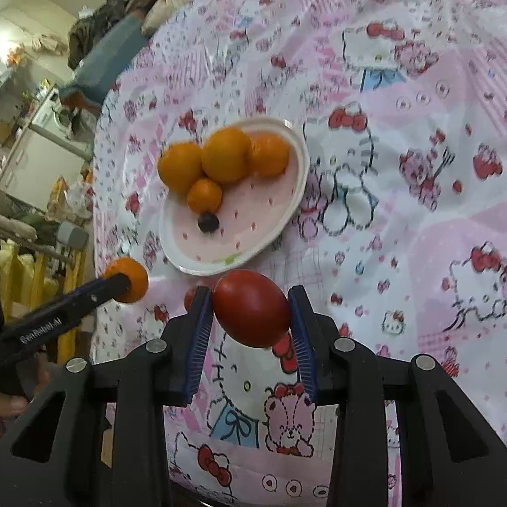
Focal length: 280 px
Question: For my lab report, what is the width of the red tomato at pixel (251, 314) (metres)? Just the number.
Answer: 0.038

Question: I'd like the distance from the camera to the red tomato at pixel (251, 314). Measure in metres. Just the number.
Answer: 0.108

